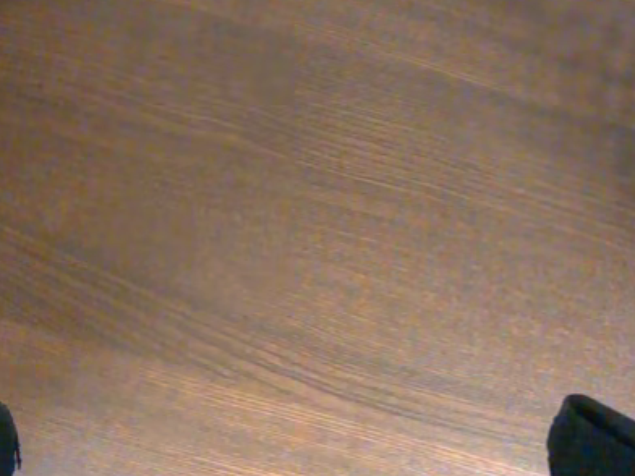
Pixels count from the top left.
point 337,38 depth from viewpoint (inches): 17.1
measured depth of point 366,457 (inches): 14.5
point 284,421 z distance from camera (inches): 14.5
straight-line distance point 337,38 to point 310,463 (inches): 13.0
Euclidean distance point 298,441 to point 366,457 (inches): 1.9
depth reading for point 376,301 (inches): 15.4
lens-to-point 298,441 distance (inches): 14.4
